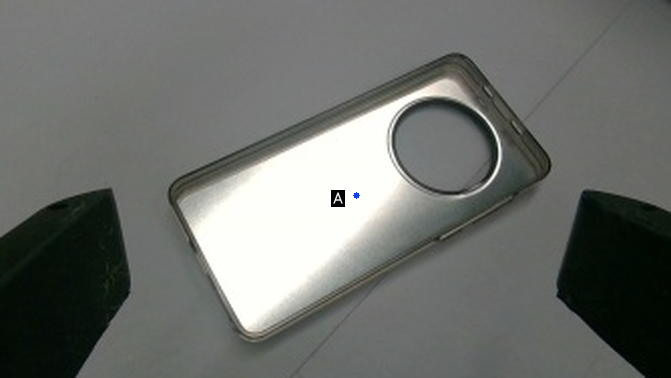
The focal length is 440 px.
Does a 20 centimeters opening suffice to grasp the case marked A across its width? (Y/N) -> Y
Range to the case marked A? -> The camera is 20.4 centimeters from the case marked A.
